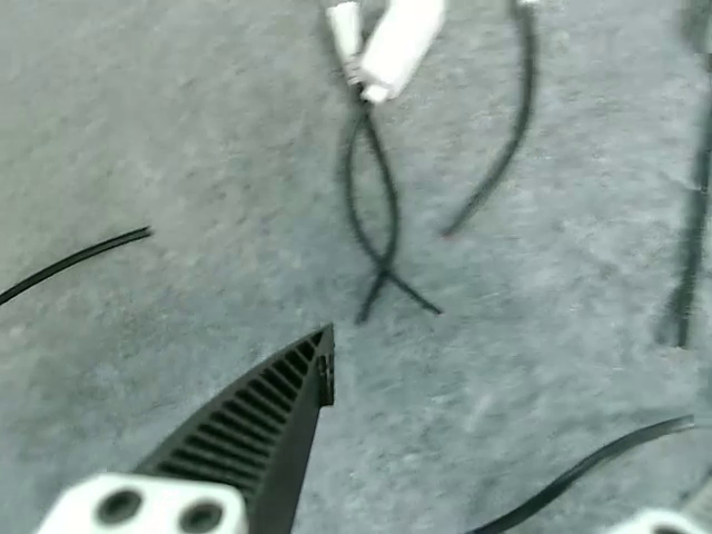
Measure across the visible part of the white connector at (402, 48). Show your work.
True size ≈ 2.6 cm
Opposite edges: (375, 32), (420, 59)
Size in the image = √((420 − 375)² + (59 − 32)²) = 52 px
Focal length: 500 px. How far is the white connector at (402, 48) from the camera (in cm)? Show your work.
Depth = focal length × true size ÷ size in the image = 500 × 2.6 ÷ 52 = 25.0 cm
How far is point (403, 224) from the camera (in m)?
0.245
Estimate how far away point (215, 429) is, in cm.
9.2
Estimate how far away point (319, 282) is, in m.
0.249
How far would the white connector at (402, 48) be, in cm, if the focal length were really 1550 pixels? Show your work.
Depth = focal length × true size ÷ size in the image = 1550 × 2.6 ÷ 52 = 77.5 cm
